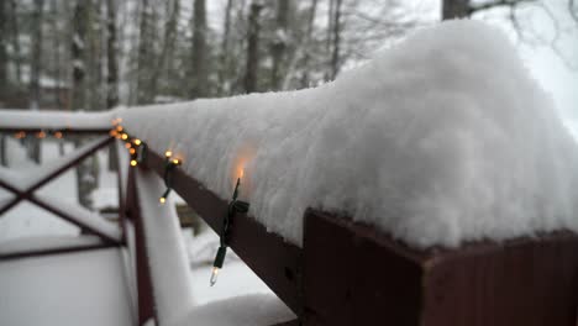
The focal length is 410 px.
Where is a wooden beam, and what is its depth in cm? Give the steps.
Pixel: (243, 237)
Endpoints: (148, 152), (300, 294)
Apparent span = √((300 − 148)² + (294 − 152)²) = 208 px
True span ≈ 50.0 cm
Distance from the camera = focal length × true span / apparent span = 410 × 50.0 / 208 = 98.6 cm
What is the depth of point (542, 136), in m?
0.711
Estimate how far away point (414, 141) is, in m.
0.651
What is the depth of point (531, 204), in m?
0.686
